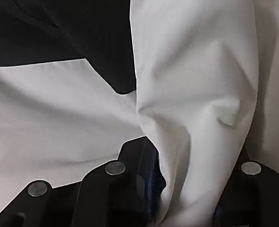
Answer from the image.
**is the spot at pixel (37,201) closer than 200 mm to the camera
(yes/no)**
yes

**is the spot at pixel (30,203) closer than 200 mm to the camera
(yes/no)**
yes

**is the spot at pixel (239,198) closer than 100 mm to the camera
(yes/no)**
yes

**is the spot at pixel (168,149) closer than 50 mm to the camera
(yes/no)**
no

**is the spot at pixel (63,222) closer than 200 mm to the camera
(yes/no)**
yes

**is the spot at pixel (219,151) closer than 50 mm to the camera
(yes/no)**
no

